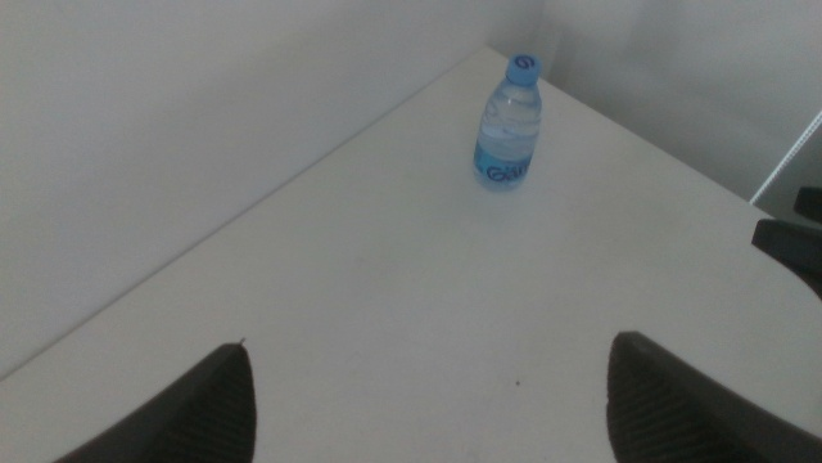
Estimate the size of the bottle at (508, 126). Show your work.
True span ≈ 15.2 cm
Endpoints: (495, 189), (525, 54)
Span in the image = √((525 − 495)² + (189 − 54)²) = 138 px
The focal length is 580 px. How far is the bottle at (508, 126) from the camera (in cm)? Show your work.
Distance = focal length × true span / span in the image = 580 × 15.2 / 138 = 63.9 cm
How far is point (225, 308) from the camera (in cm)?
60.3
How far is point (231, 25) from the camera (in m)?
0.498
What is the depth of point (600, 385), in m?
0.548
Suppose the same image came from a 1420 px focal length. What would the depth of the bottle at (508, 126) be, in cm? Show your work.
Distance = focal length × true span / span in the image = 1420 × 15.2 / 138 = 156.4 cm
